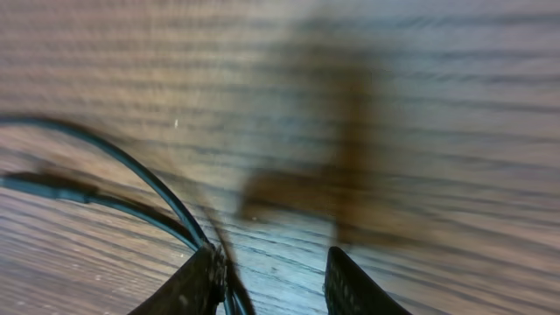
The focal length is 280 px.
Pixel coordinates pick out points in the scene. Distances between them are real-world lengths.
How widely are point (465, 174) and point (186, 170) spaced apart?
9.9 cm

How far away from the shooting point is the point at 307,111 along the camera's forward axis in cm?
9.7

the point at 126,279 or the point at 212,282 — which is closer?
the point at 212,282

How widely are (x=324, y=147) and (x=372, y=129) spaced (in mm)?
17

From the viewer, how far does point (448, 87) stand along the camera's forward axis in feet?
0.286

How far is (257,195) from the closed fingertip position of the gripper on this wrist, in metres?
0.025

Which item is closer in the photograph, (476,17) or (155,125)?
(476,17)

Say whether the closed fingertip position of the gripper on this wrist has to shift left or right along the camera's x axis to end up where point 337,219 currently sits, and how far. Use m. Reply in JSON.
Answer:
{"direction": "right", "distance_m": 0.022}

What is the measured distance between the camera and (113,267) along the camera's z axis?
0.131 metres

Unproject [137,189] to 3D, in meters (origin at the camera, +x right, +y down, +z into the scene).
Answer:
(-0.058, 0.014, 0.118)

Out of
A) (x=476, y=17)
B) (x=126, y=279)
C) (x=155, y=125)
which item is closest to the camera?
(x=476, y=17)

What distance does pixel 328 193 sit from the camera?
4.03 inches

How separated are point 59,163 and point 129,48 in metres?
0.062

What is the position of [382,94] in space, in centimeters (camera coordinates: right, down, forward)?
(3.4, -2.0, 9.1)

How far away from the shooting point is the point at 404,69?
0.290 ft

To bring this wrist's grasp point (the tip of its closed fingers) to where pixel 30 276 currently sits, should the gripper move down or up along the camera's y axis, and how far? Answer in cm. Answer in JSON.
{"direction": "down", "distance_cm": 2.7}

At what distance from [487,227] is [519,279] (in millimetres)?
22

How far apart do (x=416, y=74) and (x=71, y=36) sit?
127 millimetres

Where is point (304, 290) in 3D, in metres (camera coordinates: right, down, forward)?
(0.011, 0.054, 0.113)

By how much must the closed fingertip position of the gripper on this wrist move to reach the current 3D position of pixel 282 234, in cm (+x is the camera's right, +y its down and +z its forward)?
(0.2, -0.5, 1.5)

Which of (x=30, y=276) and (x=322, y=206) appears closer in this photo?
(x=322, y=206)

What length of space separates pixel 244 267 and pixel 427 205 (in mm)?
74

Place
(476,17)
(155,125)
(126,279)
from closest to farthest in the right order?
(476,17), (155,125), (126,279)

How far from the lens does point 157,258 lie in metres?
0.125

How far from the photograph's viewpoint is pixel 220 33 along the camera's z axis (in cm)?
9.7

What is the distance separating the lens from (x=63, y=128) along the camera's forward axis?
0.118 m

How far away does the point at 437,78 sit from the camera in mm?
87
